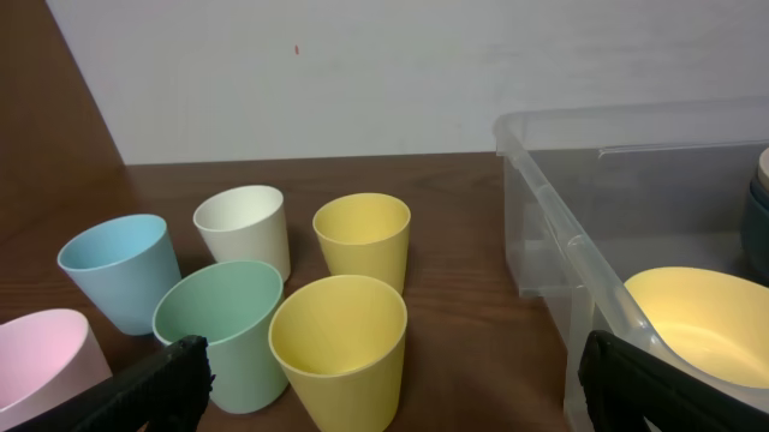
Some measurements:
Looking at the yellow cup at (338,325) and the yellow bowl at (703,306), the one closer to the robot's fingers is the yellow cup.
